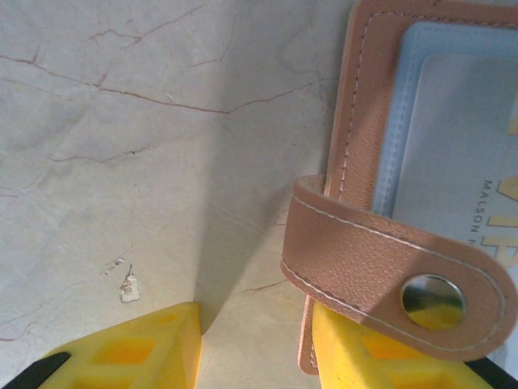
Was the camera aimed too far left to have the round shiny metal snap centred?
yes
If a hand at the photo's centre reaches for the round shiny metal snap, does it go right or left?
right
